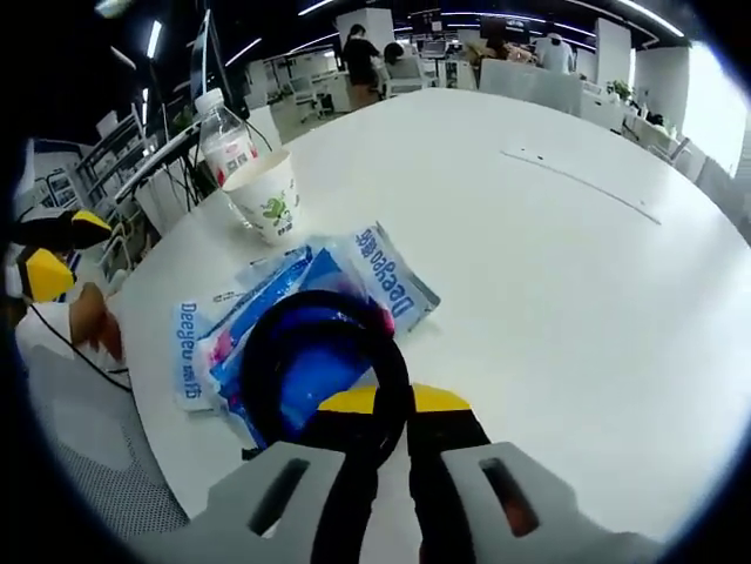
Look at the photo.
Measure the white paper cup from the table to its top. As it sits, the white paper cup is 8cm tall.
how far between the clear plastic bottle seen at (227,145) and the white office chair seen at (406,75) Between the clear plastic bottle seen at (227,145) and the white office chair seen at (406,75), the distance is 278cm.
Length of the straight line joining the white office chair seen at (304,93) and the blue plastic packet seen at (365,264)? The distance separating the white office chair seen at (304,93) and the blue plastic packet seen at (365,264) is roughly 477cm.
